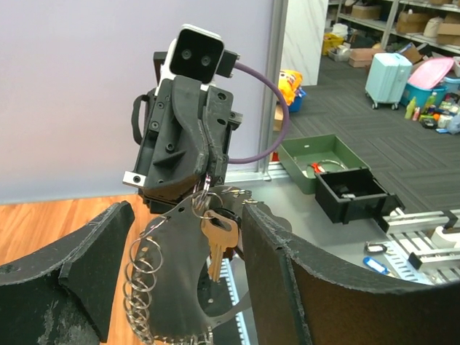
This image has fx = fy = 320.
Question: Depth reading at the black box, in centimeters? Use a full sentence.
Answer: From where the picture was taken, the black box is about 71.9 cm away.

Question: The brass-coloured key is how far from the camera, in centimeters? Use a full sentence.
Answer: The brass-coloured key appears at a camera distance of 17.0 cm.

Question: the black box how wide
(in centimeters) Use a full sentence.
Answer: For the black box, the width is 16.5 cm.

